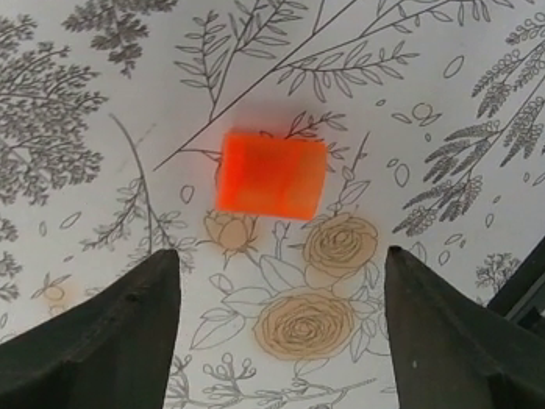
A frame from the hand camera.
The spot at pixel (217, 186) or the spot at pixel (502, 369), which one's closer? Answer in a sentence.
The nearer to the camera, of the spot at pixel (502, 369) and the spot at pixel (217, 186), is the spot at pixel (502, 369).
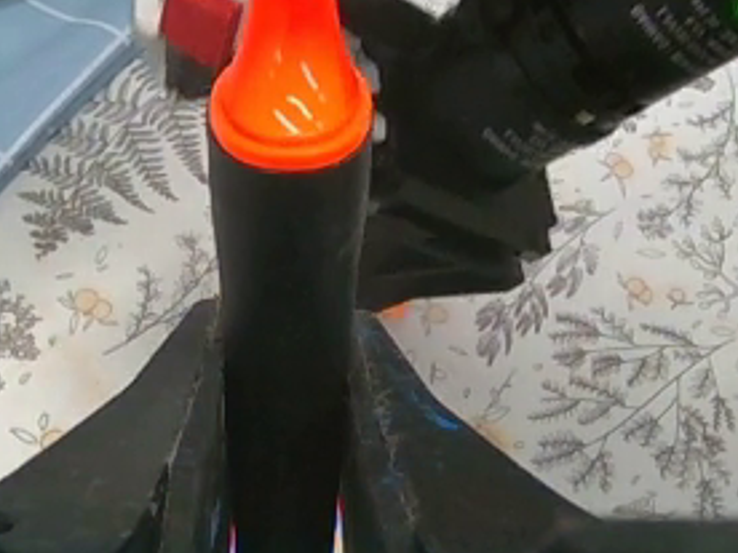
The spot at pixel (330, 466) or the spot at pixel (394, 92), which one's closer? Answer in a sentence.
The nearer to the camera, of the spot at pixel (394, 92) and the spot at pixel (330, 466), is the spot at pixel (330, 466).
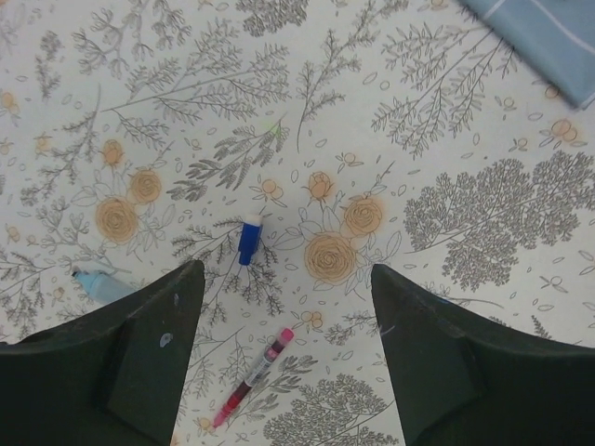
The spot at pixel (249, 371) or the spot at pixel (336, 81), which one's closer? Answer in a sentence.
The nearer to the camera, of the spot at pixel (336, 81) and the spot at pixel (249, 371), is the spot at pixel (336, 81).
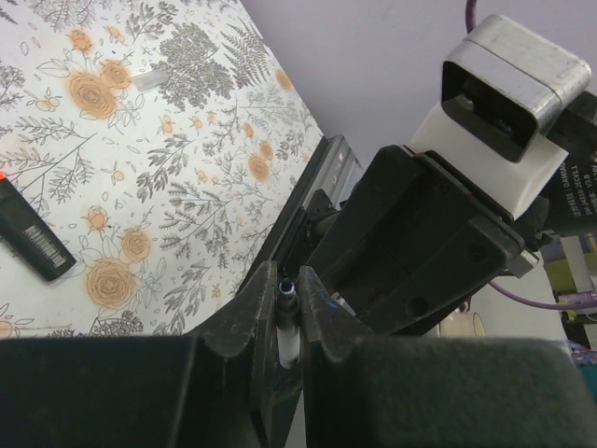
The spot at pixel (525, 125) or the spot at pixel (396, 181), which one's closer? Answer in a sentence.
The nearer to the camera, of the spot at pixel (396, 181) and the spot at pixel (525, 125), is the spot at pixel (525, 125).
